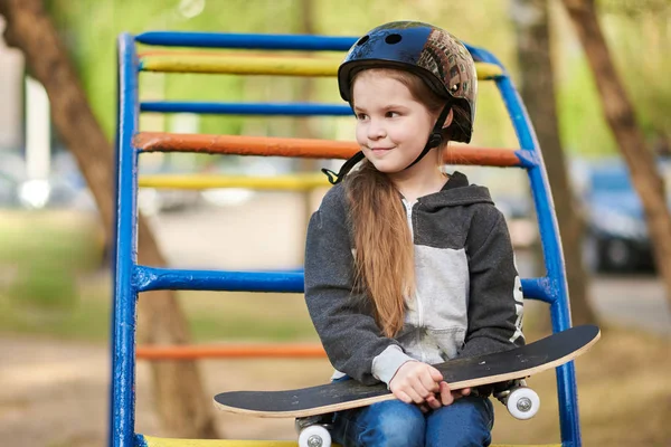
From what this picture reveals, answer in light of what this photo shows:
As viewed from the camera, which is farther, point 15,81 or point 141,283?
point 15,81

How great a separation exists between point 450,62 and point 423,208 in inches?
12.0

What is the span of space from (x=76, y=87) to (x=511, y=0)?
775cm

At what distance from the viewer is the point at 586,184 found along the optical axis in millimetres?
30219

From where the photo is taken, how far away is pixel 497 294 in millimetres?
4066

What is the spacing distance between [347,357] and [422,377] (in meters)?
0.23

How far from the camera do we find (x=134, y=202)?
4.53m

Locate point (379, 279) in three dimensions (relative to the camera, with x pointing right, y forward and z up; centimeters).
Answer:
(9, 390, -11)

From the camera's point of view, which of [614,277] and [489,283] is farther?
[614,277]

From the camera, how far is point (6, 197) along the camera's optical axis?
37.3 metres

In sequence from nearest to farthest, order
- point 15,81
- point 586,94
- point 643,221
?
point 643,221 < point 586,94 < point 15,81

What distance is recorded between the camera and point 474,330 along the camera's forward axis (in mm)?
4062

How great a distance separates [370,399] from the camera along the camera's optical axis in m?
3.66

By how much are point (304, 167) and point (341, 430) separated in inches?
807

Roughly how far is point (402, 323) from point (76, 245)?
74.4 ft

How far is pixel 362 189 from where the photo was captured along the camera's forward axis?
13.5 ft

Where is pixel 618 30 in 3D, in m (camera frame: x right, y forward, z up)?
(3.26, 23.03, 2.22)

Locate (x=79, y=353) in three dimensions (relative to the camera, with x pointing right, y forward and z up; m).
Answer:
(-2.09, 16.36, -1.07)

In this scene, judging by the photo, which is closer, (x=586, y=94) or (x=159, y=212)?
(x=159, y=212)

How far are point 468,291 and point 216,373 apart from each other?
11377 mm

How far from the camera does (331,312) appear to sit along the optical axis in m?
3.87

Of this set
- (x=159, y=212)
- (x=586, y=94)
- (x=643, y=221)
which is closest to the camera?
(x=643, y=221)

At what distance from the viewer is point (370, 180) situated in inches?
163
